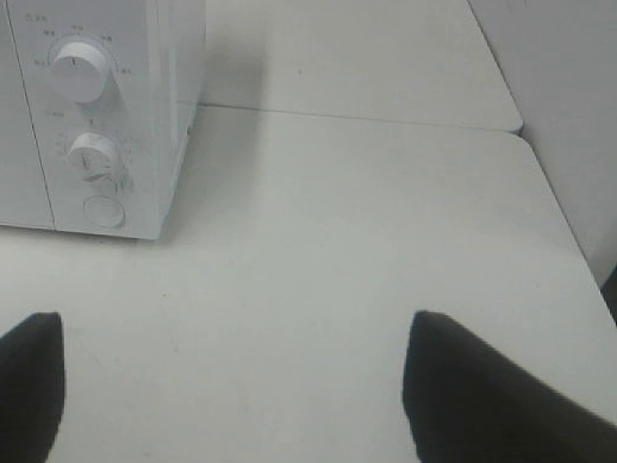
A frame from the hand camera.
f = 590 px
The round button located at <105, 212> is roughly 3.4 centimetres across.
